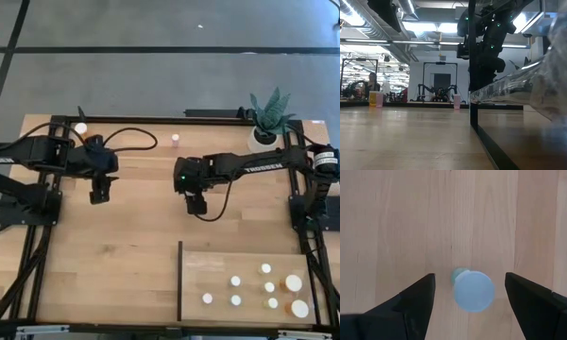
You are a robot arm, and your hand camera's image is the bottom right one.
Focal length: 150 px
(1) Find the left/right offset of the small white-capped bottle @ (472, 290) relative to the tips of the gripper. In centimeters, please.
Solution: 0.2 cm to the left.
